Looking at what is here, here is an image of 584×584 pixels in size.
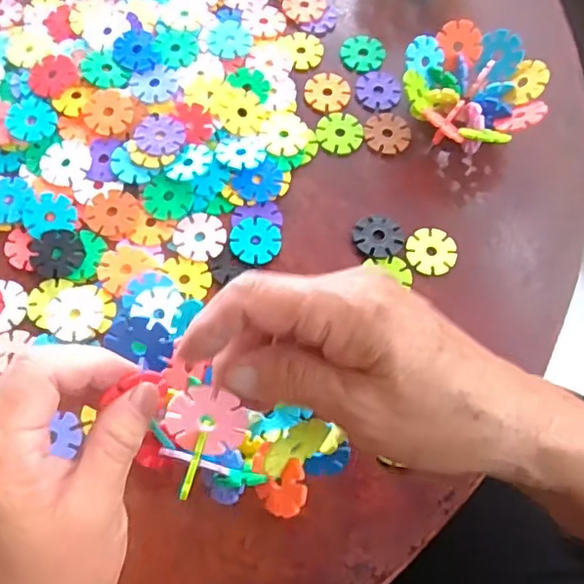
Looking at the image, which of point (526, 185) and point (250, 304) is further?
point (526, 185)

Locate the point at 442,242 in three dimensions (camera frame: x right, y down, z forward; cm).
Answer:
(9.5, -3.1, 36.8)

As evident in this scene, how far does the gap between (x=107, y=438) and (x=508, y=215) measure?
287 millimetres

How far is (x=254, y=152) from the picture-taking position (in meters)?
0.378

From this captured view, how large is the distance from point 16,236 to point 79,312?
6.8 cm

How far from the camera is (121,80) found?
38.9cm

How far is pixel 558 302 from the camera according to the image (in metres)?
0.357

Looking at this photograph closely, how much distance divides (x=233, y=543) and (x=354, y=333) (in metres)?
0.171

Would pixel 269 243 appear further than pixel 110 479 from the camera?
Yes

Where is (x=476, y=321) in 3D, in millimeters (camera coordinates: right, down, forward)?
(111, 18, 353)

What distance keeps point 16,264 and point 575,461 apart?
0.315 metres

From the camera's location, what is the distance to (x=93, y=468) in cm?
22.0

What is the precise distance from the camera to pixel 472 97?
15.07 inches

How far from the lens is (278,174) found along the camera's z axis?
378mm

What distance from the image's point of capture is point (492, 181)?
0.407 metres

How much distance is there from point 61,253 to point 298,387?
0.693 ft

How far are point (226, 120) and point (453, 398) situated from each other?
0.862 ft

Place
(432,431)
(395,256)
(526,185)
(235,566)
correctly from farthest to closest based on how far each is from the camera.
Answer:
1. (526,185)
2. (395,256)
3. (235,566)
4. (432,431)

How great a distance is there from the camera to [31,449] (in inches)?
8.15

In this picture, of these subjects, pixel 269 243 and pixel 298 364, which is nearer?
pixel 298 364

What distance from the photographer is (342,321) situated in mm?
192

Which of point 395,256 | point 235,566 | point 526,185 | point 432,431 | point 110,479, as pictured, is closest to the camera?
point 432,431

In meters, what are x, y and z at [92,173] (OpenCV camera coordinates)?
(-0.127, -0.076, 0.372)
